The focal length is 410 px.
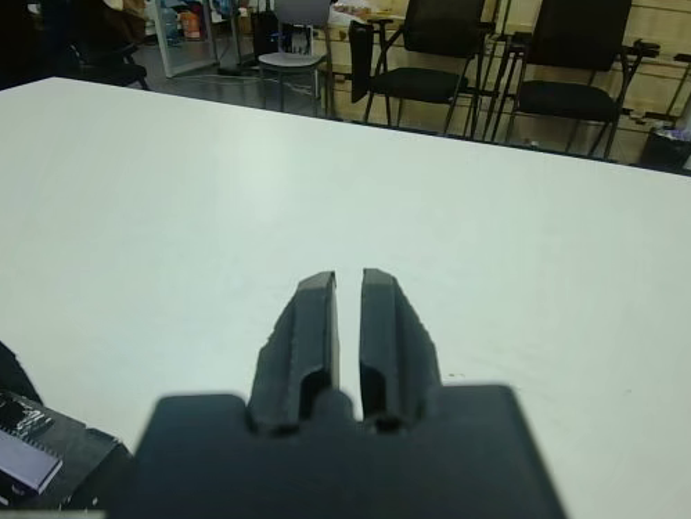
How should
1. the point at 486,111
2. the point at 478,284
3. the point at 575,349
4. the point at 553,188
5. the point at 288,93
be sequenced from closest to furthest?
the point at 575,349 < the point at 478,284 < the point at 553,188 < the point at 486,111 < the point at 288,93

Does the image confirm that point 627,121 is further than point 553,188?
Yes

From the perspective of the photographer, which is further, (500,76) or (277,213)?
(500,76)

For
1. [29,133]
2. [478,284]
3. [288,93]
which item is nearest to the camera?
[478,284]

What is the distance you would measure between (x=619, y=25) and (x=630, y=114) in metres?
0.479

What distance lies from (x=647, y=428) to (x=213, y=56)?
14.394 feet

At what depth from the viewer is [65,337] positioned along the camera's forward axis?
10.18 inches

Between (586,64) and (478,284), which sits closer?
(478,284)

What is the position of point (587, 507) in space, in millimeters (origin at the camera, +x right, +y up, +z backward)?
(110, -112, -176)

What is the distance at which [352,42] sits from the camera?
2251 millimetres

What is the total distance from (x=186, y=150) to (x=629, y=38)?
2.523 meters

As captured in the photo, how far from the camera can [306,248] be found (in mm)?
347

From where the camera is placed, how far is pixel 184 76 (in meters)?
3.713

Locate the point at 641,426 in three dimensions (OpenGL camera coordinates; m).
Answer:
(0.159, -0.089, -0.211)

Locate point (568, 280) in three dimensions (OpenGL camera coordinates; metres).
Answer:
(0.172, -0.016, -0.317)

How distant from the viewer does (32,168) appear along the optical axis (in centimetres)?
47.0

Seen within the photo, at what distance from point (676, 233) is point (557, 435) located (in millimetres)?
284

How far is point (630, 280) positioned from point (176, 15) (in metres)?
4.507

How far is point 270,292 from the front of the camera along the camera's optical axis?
298mm

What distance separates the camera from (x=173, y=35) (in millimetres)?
3874

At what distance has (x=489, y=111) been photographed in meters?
2.442

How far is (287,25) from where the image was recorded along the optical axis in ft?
9.689

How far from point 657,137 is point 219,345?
2.642m
